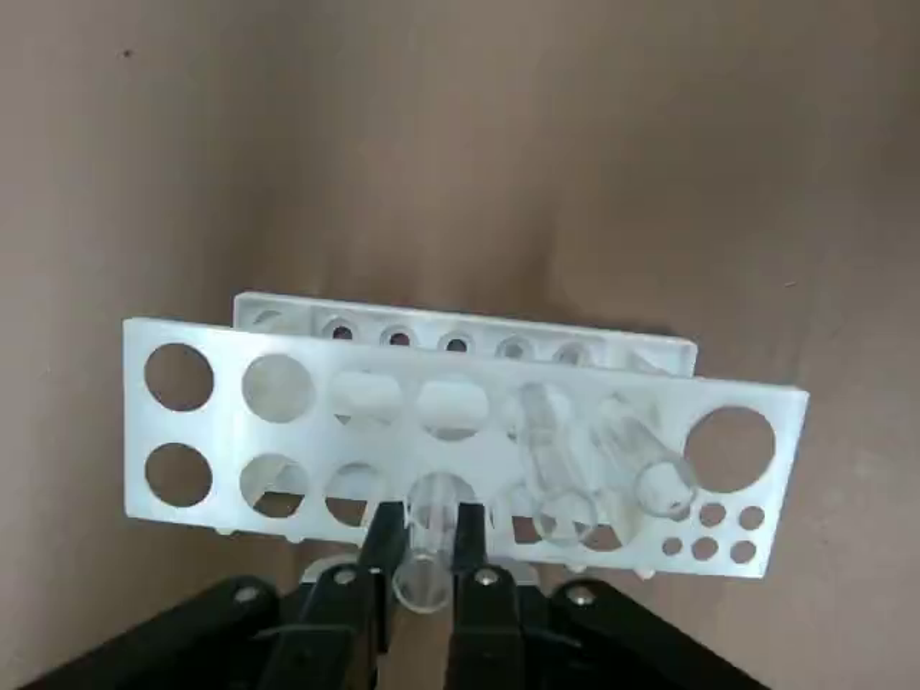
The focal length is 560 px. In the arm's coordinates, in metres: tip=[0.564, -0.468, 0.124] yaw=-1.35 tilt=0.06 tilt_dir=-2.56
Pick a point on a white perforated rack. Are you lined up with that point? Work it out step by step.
White perforated rack: pixel (388, 452)
Where the gripper would land: (433, 533)
Offset right in the picture ≈ -0.015 m
Offset up in the picture ≈ 0.015 m
Picture right, in the arm's axes = (cos(yaw), sin(yaw)) = (cos(-1.35), sin(-1.35)) = (0.219, -0.976)
Picture up, in the arm's axes = (-sin(yaw), cos(yaw)) = (0.976, 0.219)
Move = offset right × picture right + offset up × picture up = -0.015 × (0.219, -0.976) + 0.015 × (0.976, 0.219) = (0.011, 0.018) m
Target = tip + move = (0.564, -0.468) + (0.011, 0.018) = (0.575, -0.450) m
Distance to move = √(0.011² + 0.018²) = 0.021 m
Lined up (within 0.02 m)? 0.021 ≥ 0.02, so no
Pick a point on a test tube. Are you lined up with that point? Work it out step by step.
Test tube: pixel (564, 503)
Where the gripper would land: (433, 533)
Offset right in the picture ≈ 0.040 m
Offset up in the picture ≈ 0.000 m
Picture right, in the arm's axes = (cos(yaw), sin(yaw)) = (cos(-1.35), sin(-1.35)) = (0.219, -0.976)
Picture up, in the arm's axes = (-sin(yaw), cos(yaw)) = (0.976, 0.219)
Move = offset right × picture right + offset up × picture up = 0.040 × (0.219, -0.976) + 0.000 × (0.976, 0.219) = (0.009, -0.039) m
Target = tip + move = (0.564, -0.468) + (0.009, -0.039) = (0.573, -0.507) m
Distance to move = √(0.009² + (-0.039)²) = 0.040 m
Lined up (within 0.02 m)? 0.040 ≥ 0.02, so no
